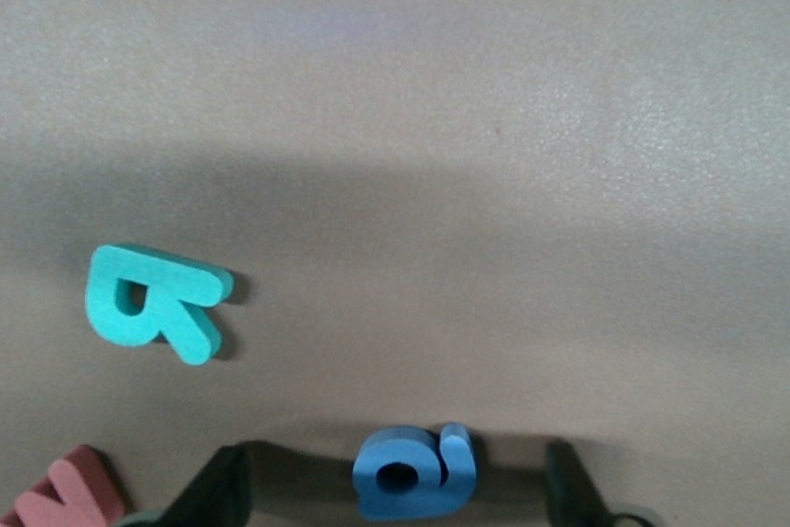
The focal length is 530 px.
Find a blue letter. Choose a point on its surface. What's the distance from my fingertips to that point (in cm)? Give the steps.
Where the fingertips would meet: at (398, 453), depth ≈ 16.4 cm
Blue letter: at (181, 285), depth ≈ 13.6 cm
Forward = object depth - fingertip depth = 13.6 - 16.4 = -2.8 cm
Right of the fingertips ≈ -5.4 cm
Down from the fingertips ≈ -5.3 cm
Distance = sqrt(forward^2 + right^2 + down^2) = sqrt((-2.8)^2 + (-5.4)^2 + (-5.3)^2) = 8.1 cm
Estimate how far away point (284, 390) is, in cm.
14.6
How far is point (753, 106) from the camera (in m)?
0.132
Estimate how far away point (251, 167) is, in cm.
13.7
